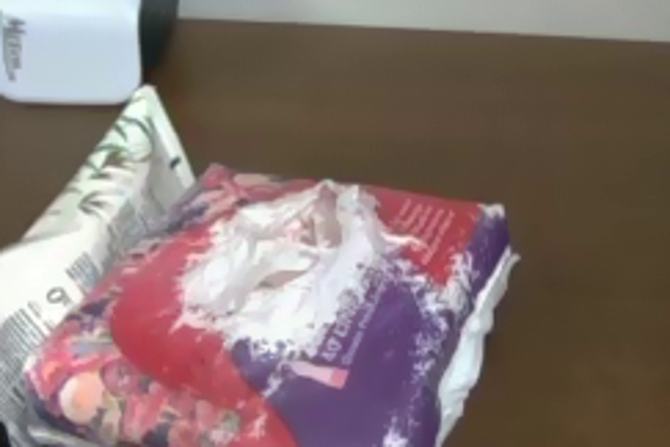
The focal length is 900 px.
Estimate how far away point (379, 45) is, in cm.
61.0
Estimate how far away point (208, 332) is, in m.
0.271
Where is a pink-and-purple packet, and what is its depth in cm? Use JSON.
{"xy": [255, 376], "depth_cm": 26.0}
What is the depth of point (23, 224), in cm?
41.7
